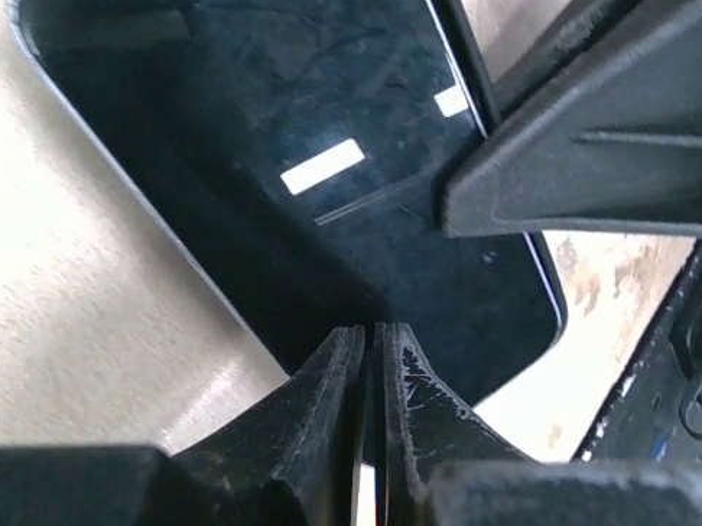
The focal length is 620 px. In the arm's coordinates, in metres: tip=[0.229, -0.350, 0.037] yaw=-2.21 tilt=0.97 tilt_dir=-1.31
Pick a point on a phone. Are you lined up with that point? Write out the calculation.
Phone: pixel (240, 42)
Where the gripper would land if lowered straight down: (303, 314)
Error right in the image ~ -0.033 m
Error up in the image ~ 0.064 m
Image right, in the arm's axes = (cos(yaw), sin(yaw)) = (cos(-2.21), sin(-2.21)) = (-0.597, -0.803)
Image up, in the arm's axes = (-sin(yaw), cos(yaw)) = (0.803, -0.597)
Move = error right * image right + error up * image up = -0.033 * (-0.597, -0.803) + 0.064 * (0.803, -0.597) = (0.071, -0.012) m
Target = tip + move = (0.229, -0.350) + (0.071, -0.012) = (0.300, -0.362) m
Distance to move = sqrt(0.071**2 + (-0.012)**2) = 0.072 m
Lined up (within 0.02 m)? 0.072 >= 0.02, so no
